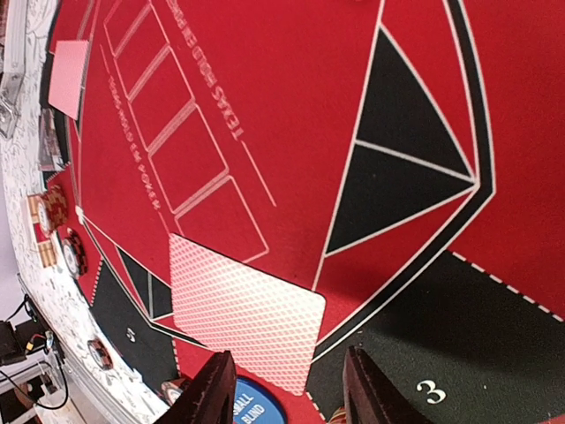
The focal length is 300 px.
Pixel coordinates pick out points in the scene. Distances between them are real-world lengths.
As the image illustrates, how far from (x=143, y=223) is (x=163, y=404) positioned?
0.182 meters

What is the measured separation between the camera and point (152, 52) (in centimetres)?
13.4

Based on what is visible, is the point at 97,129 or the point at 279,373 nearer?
the point at 279,373

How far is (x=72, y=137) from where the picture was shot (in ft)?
0.653

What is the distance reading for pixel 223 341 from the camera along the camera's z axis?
14.8 centimetres

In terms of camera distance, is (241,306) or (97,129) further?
(97,129)

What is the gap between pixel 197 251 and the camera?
0.466ft

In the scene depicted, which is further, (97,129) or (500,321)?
(97,129)

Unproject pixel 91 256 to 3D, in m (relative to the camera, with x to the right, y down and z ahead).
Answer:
(-0.163, 0.039, 0.218)

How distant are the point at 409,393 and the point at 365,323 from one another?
0.129 feet

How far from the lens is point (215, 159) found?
125 mm

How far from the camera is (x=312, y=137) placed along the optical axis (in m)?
0.102

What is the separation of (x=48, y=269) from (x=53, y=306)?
0.304ft

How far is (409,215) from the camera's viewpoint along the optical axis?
0.090 m

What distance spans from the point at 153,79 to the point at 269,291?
121 millimetres

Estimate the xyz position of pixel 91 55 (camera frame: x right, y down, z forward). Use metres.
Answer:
(-0.140, -0.113, 0.168)

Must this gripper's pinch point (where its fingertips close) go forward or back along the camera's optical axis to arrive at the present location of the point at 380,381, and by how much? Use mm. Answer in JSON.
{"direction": "back", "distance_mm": 24}

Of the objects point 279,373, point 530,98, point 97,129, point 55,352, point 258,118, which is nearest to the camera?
point 530,98

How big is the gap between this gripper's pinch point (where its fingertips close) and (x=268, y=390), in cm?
6.5

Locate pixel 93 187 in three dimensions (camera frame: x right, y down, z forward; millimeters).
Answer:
(-140, -17, 191)

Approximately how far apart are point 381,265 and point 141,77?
15.0cm

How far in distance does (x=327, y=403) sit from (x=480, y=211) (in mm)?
109

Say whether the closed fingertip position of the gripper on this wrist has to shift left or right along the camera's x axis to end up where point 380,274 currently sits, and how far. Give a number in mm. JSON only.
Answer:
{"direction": "right", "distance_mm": 32}

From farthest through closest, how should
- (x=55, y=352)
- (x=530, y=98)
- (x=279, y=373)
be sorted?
(x=55, y=352)
(x=279, y=373)
(x=530, y=98)

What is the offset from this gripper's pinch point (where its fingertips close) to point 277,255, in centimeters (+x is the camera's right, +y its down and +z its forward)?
(-0.4, -3.4, 2.6)

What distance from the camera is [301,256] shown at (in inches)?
4.48

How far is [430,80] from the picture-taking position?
7.8cm
